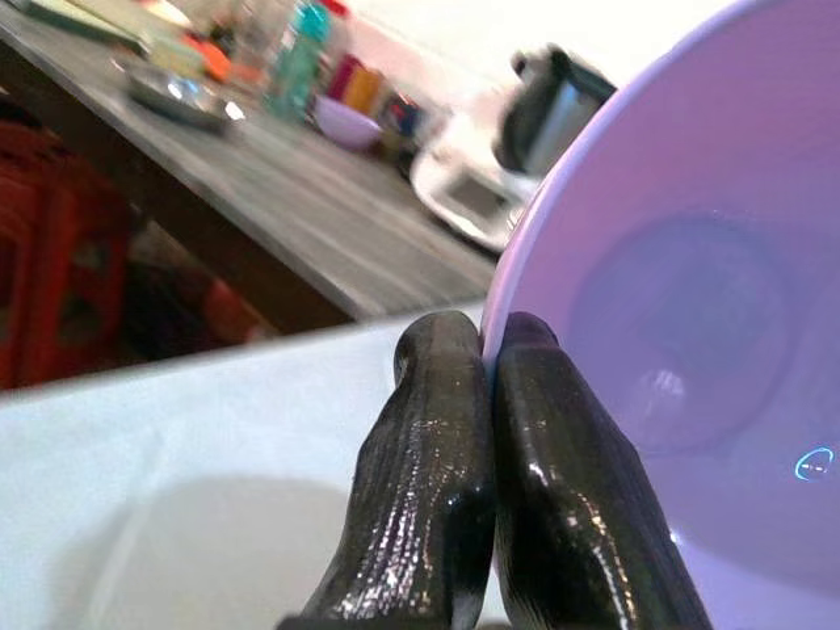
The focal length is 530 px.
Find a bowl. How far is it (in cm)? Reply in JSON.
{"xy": [348, 127], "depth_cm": 100.0}
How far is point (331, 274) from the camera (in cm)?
45.3
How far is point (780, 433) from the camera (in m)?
0.143
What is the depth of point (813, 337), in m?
0.138
